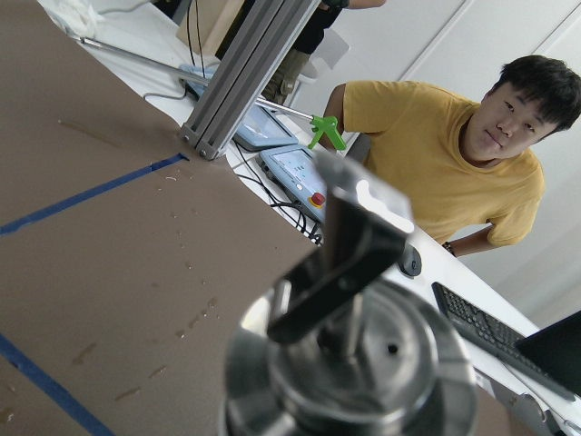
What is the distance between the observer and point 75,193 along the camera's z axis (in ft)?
1.415

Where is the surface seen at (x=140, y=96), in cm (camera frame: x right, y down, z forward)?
(-23.2, -18.4, 64.4)

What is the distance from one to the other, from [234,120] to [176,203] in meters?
0.149

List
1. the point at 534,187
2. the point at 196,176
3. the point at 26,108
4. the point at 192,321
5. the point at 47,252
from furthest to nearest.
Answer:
the point at 534,187, the point at 196,176, the point at 26,108, the point at 192,321, the point at 47,252

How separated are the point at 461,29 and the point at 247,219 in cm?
212.7

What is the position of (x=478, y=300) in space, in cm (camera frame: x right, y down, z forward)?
(52.1, 23.3, 116.8)

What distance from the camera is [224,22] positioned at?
123.3 cm

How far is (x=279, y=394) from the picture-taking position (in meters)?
0.167

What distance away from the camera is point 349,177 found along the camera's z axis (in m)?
0.145

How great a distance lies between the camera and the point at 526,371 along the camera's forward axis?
0.999 metres

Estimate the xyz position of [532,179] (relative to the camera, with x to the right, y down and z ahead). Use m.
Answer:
(0.706, -0.109, 1.229)

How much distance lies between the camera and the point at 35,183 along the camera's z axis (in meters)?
0.410

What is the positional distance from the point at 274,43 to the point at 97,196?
0.282 m

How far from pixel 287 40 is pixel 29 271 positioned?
1.255ft

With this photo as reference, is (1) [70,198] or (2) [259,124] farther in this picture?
(2) [259,124]

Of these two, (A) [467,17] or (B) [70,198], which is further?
(A) [467,17]

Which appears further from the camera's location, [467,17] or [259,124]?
[467,17]

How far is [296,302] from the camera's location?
0.159 m

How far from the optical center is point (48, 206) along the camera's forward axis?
0.399 metres

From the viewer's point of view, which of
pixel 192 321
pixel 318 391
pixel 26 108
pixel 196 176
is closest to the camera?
pixel 318 391

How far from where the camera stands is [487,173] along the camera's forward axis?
1.215 metres

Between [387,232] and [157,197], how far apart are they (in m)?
0.415

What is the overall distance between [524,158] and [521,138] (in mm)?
227
